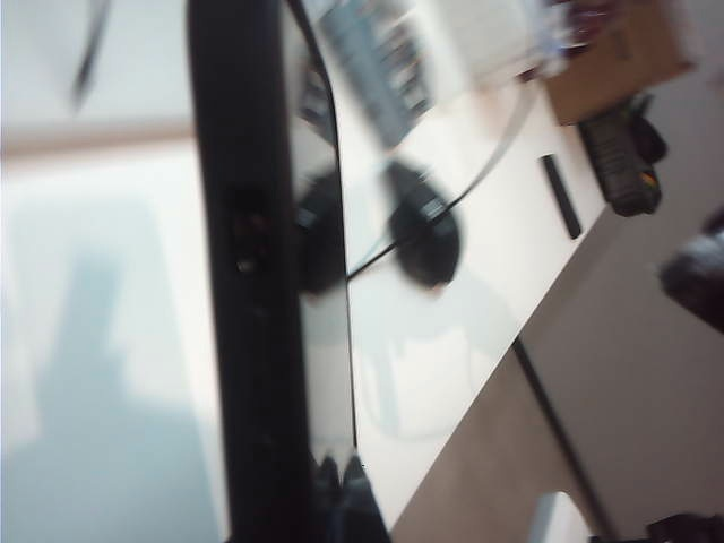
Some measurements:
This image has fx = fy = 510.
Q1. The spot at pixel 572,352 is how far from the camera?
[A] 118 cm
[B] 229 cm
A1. B

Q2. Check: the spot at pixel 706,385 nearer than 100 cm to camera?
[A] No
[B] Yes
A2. A

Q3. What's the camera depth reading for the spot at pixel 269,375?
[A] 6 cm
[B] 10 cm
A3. A

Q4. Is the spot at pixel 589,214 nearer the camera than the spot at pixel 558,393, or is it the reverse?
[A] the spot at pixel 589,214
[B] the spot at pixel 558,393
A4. A

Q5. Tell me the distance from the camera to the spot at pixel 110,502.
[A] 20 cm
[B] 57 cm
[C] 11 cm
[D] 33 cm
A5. A

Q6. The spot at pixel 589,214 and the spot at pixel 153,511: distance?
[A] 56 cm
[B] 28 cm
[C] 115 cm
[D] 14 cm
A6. C

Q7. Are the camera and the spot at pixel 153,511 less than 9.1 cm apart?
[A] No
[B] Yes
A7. A

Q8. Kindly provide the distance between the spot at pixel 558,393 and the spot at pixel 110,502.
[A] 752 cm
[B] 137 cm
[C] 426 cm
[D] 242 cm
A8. D

